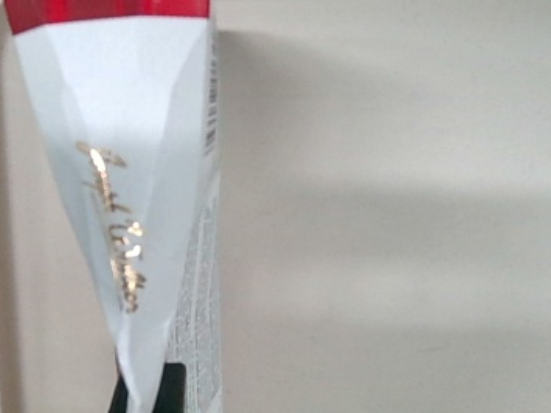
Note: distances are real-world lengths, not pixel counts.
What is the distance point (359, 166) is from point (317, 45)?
5.4 cm

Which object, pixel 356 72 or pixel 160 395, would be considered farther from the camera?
pixel 356 72

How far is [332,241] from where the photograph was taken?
269mm

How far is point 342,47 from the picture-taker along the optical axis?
10.13 inches

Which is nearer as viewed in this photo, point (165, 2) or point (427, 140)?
point (165, 2)

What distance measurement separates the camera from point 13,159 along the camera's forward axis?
0.790 ft

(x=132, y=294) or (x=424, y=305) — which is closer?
(x=132, y=294)

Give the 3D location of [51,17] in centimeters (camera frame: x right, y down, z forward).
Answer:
(-4.3, -3.7, 11.2)

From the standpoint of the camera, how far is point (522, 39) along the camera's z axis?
0.269 meters

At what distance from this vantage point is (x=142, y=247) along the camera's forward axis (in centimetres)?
11.7

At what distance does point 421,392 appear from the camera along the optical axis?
0.936ft

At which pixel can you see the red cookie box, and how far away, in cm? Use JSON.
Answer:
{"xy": [118, 128], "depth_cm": 11.4}

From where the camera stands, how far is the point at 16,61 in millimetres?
237

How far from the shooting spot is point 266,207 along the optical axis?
0.858 feet

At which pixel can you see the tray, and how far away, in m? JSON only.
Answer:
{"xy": [436, 207], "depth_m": 0.274}

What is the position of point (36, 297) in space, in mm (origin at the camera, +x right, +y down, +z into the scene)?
(-104, 40, 251)

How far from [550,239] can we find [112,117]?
0.757 feet

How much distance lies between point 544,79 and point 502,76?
0.018 metres

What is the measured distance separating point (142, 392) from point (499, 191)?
0.667 ft
